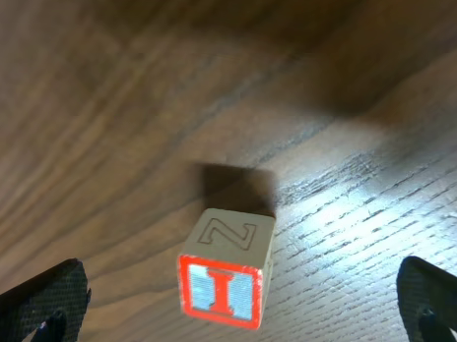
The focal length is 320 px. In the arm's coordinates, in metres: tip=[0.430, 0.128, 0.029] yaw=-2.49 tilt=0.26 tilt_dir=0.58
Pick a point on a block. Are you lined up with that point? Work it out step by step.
Block: pixel (226, 263)
Spot straight below the gripper: (247, 253)
Gap right in the picture ≈ -0.006 m
Gap up in the picture ≈ -0.002 m
Picture right, in the arm's axes = (cos(yaw), sin(yaw)) = (cos(-2.49), sin(-2.49)) = (-0.795, -0.606)
Picture up, in the arm's axes = (-sin(yaw), cos(yaw)) = (0.606, -0.795)
Move = gap right × picture right + gap up × picture up = -0.006 × (-0.795, -0.606) + (-0.002) × (0.606, -0.795) = (0.004, 0.005) m
Goal = tip + move = (0.430, 0.128) + (0.004, 0.005) = (0.434, 0.133) m
Distance to move = √(0.004² + 0.005²) = 0.006 m
Lined up (within 0.02 m)? 0.006 < 0.02, so yes
